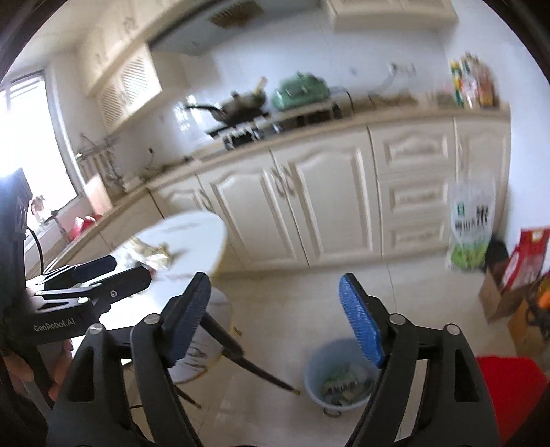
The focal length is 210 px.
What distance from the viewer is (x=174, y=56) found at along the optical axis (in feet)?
3.63

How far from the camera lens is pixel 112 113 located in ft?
3.91

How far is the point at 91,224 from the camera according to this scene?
0.88 m

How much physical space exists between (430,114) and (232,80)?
1.24 m

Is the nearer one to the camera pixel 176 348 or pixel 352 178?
pixel 176 348

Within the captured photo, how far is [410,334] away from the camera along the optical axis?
6.5cm

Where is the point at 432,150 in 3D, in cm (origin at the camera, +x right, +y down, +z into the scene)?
(68.6, -30.9, 68.7)

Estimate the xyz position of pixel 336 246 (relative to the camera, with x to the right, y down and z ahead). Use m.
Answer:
(0.332, 0.127, 1.089)

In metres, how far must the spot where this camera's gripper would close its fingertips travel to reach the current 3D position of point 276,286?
1.19

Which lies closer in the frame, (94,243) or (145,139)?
(94,243)

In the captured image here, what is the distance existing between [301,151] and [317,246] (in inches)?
20.29

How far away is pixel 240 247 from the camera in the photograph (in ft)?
4.08

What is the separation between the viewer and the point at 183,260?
0.42 m

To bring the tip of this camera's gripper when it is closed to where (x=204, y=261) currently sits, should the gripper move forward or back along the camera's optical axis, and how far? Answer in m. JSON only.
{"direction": "forward", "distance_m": 0.255}

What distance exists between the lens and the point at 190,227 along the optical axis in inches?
22.22

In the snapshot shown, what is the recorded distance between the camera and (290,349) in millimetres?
873

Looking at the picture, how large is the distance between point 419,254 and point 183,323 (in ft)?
4.24

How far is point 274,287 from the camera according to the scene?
1.26 meters

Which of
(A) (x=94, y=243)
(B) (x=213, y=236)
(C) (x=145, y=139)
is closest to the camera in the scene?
(B) (x=213, y=236)

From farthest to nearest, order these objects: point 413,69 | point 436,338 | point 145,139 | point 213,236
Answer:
point 145,139
point 413,69
point 213,236
point 436,338

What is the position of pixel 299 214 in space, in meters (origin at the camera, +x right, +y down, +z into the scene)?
(0.127, -0.036, 1.029)

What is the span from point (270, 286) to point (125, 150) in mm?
1695

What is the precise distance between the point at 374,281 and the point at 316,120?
896 mm

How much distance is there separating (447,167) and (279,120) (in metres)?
0.82

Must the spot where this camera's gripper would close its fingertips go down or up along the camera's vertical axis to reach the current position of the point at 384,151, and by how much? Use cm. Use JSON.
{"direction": "up", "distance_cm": 32.9}

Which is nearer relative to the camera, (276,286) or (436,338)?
(436,338)

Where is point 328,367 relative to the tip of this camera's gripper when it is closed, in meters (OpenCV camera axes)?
(0.196, 0.486, 0.489)
